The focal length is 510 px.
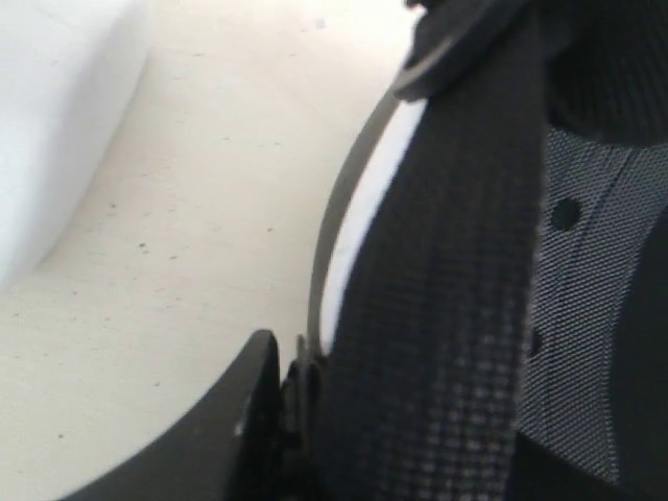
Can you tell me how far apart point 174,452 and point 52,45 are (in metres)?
0.128

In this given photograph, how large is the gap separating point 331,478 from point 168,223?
17.2 centimetres

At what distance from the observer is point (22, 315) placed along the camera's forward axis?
20.1 centimetres

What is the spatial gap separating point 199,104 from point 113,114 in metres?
0.039

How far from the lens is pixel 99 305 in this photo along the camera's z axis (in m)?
0.208

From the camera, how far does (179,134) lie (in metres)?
0.220

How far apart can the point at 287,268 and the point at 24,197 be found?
102 millimetres

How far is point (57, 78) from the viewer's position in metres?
0.150

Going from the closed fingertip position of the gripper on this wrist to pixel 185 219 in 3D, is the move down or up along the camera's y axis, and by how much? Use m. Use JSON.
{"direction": "up", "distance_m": 0.035}

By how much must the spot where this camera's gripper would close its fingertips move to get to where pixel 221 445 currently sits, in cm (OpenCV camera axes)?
(-1.3, -0.5, -5.6)

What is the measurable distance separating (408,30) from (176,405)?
7.70 inches

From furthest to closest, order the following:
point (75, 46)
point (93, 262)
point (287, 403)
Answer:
point (93, 262)
point (75, 46)
point (287, 403)

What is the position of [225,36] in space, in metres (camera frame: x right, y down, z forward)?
(-0.047, -0.085, 0.228)

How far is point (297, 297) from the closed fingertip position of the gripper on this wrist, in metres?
0.104

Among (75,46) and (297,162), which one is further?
(297,162)

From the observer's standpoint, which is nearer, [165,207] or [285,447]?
[285,447]

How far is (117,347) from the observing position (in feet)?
0.681

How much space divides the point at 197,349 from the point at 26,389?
0.064 metres

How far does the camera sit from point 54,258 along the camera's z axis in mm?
206

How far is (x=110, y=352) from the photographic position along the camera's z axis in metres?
0.207

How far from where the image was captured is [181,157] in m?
0.220

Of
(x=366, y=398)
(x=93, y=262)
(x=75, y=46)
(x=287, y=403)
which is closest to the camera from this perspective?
(x=366, y=398)

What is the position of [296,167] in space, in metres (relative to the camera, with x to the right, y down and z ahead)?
(-0.016, -0.027, 0.229)

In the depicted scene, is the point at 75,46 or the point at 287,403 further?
the point at 75,46

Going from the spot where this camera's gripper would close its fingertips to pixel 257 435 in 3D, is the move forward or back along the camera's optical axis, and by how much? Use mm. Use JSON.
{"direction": "back", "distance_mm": 44}

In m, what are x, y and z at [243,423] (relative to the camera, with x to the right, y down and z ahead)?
(-0.012, 0.027, 0.070)

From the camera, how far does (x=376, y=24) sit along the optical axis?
24.2 centimetres
